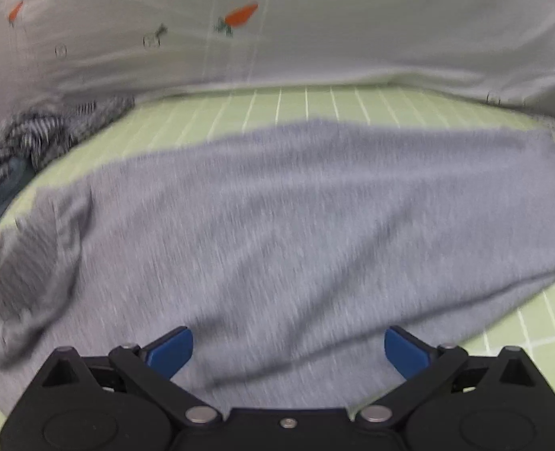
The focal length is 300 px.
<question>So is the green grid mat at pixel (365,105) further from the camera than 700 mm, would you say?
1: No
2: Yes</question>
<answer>1</answer>
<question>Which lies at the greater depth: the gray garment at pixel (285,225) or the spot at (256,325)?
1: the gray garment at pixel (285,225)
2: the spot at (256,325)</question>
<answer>1</answer>
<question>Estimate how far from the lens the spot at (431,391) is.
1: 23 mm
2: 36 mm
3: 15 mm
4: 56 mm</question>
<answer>4</answer>
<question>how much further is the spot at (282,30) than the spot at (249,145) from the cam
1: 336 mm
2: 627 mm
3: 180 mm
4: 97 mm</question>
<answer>4</answer>
